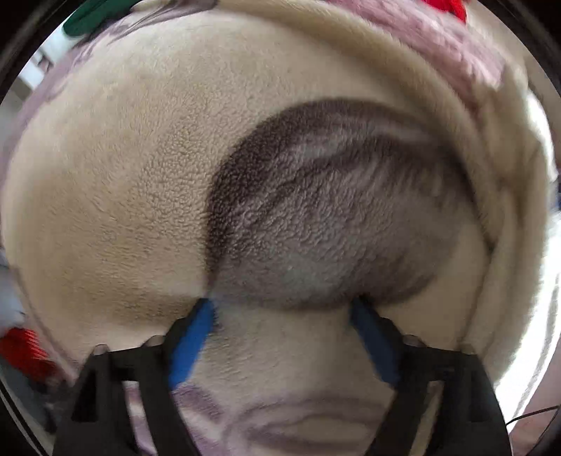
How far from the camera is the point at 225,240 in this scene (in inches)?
4.23

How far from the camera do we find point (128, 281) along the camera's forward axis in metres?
0.103

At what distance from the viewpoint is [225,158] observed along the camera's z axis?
0.108 metres

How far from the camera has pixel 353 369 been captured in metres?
0.111

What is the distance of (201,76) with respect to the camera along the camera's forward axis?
0.107 meters

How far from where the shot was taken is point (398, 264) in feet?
0.370

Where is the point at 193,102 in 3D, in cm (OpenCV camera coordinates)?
(-5.4, -8.3, 10.5)

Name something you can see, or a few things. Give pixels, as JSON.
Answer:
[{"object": "thick fleece blanket", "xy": [122, 210]}]

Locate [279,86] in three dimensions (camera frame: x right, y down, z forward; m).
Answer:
(-0.001, -0.094, 0.110)

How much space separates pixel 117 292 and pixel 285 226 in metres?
0.112

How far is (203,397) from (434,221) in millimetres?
189

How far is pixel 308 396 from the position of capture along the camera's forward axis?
0.351 feet

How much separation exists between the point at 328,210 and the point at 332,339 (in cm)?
7.4

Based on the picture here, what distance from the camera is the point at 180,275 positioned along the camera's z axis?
0.106 metres

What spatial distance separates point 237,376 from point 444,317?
143mm
